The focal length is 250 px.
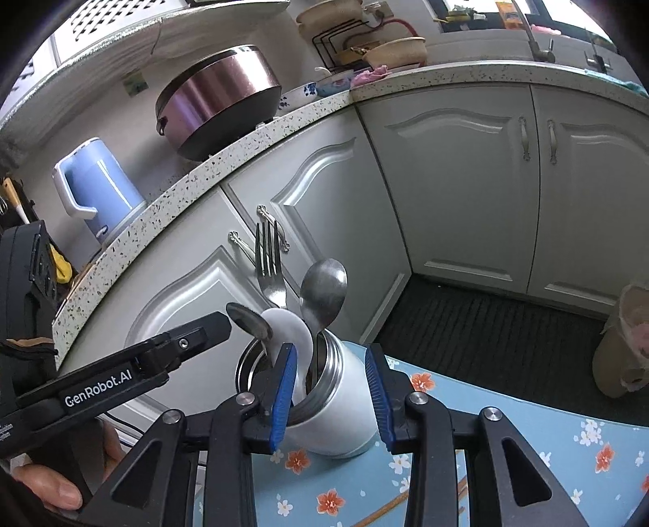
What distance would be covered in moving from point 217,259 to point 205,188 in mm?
120

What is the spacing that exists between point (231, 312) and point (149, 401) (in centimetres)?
32.8

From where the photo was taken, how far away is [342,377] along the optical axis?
0.525ft

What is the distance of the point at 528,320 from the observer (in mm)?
650

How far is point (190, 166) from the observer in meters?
0.669

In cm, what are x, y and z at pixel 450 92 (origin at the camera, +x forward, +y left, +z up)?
(37.5, -27.3, 43.3)

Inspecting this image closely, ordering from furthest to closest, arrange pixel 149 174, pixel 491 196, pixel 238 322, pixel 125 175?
pixel 149 174 → pixel 491 196 → pixel 125 175 → pixel 238 322

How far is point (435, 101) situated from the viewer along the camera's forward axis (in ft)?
1.363

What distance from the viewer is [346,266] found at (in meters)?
0.640

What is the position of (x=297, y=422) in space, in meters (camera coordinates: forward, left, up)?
(0.147, 0.019, -0.089)

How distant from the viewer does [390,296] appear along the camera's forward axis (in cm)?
85.5

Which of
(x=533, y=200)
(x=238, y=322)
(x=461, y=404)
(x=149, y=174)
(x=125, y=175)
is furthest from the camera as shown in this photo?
(x=149, y=174)

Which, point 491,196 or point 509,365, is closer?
point 491,196

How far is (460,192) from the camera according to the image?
0.573 meters

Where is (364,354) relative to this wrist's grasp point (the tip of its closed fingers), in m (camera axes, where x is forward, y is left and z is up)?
(0.165, -0.044, -0.044)

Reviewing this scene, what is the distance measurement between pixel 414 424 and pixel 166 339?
0.115 meters

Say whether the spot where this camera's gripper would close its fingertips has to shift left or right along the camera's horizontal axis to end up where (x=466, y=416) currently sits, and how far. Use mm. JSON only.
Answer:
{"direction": "right", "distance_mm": 47}

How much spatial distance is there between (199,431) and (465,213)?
748 millimetres

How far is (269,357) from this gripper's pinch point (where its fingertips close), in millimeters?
76

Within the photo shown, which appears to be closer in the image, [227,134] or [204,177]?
[204,177]

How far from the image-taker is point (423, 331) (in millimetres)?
822

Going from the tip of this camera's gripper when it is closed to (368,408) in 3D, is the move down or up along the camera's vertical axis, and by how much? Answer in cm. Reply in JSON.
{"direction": "down", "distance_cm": 6.1}

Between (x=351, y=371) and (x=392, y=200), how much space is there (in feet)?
2.277

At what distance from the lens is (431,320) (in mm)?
839

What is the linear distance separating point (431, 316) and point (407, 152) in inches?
22.25

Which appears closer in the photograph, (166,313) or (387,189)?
(166,313)

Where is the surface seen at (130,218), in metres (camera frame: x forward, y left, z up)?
(0.394, 0.418, 0.148)
